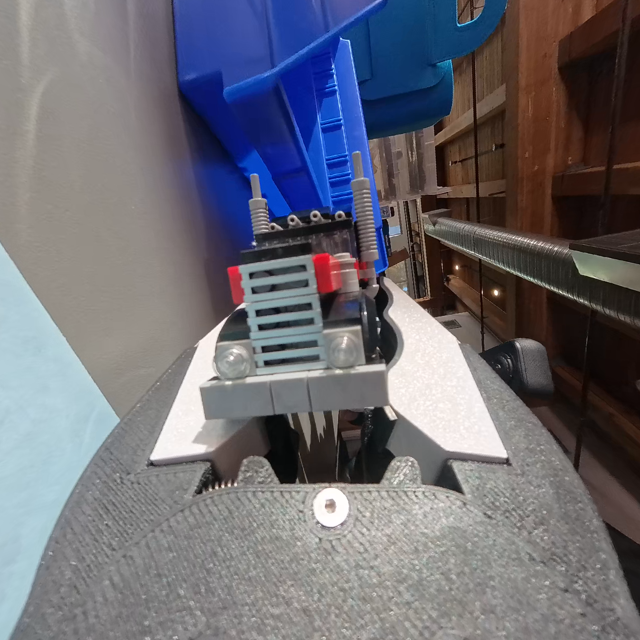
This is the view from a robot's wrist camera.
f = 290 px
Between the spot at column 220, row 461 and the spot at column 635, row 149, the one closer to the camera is the spot at column 220, row 461.
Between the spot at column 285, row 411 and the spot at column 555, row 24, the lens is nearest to the spot at column 285, row 411.
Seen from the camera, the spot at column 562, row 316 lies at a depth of 140.3 in.
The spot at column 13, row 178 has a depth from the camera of 2.6 in.
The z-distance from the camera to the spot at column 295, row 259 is 2.7 in.
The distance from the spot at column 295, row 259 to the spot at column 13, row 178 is 2.6 in.
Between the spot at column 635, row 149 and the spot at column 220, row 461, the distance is 156.7 in.
